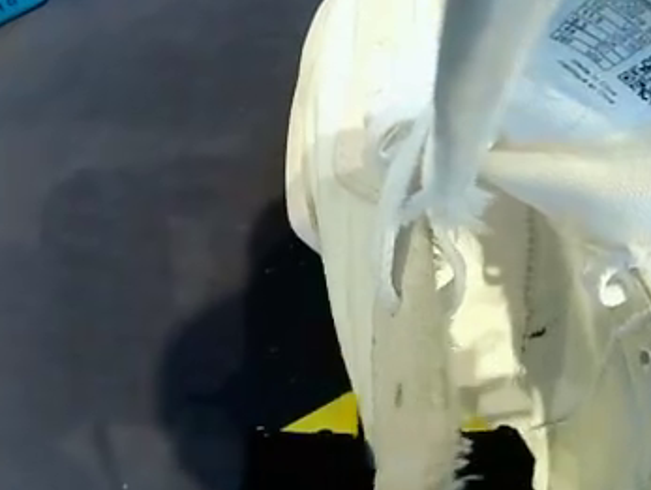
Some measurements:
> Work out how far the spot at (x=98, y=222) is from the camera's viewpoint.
About 16.9 cm
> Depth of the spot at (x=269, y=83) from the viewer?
About 17.5 cm
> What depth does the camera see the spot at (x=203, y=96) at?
About 17.6 cm
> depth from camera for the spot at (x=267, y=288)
About 16.2 cm
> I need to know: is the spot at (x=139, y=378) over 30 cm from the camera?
Nope
